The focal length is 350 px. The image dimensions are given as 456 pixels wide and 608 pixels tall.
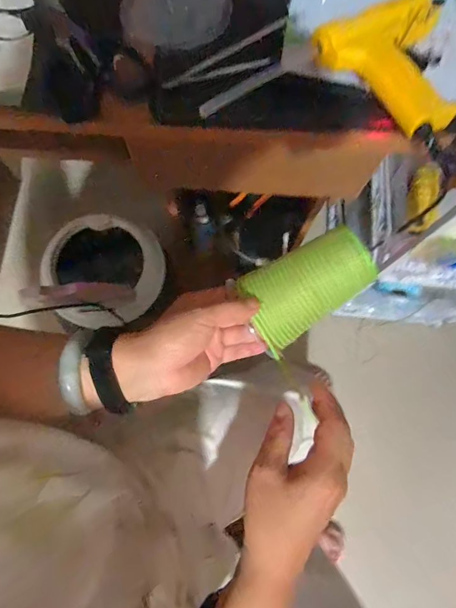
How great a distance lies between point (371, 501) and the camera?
110.9 cm

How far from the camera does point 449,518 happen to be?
3.359 feet

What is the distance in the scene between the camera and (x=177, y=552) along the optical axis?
395 millimetres

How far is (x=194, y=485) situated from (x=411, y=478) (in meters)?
0.949

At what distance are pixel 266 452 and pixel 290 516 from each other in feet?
0.140

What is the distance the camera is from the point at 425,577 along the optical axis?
0.980 m

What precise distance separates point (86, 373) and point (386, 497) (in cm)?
114.3

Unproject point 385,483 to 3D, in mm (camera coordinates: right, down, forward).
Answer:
(494, 564, 1127)

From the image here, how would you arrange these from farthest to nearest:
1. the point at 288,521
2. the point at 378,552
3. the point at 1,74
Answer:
the point at 378,552, the point at 1,74, the point at 288,521

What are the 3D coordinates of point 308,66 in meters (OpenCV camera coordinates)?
(0.068, -0.200, 0.295)

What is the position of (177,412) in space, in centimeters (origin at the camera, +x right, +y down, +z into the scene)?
(-6.0, 12.8, 41.9)

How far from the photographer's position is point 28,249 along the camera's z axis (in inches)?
41.89

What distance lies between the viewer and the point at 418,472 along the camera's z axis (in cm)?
109.3

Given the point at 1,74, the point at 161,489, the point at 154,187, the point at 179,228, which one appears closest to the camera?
the point at 1,74

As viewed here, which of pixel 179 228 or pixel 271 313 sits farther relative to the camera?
pixel 179 228

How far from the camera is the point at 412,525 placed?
1.069 meters

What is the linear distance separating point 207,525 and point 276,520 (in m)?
0.222

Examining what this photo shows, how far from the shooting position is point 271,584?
242 millimetres

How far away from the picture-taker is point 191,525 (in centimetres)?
41.8

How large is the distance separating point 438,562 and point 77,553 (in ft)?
3.679

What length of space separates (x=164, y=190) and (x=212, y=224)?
13.6 centimetres

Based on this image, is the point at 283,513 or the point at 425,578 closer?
the point at 283,513

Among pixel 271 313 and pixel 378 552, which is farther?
pixel 378 552
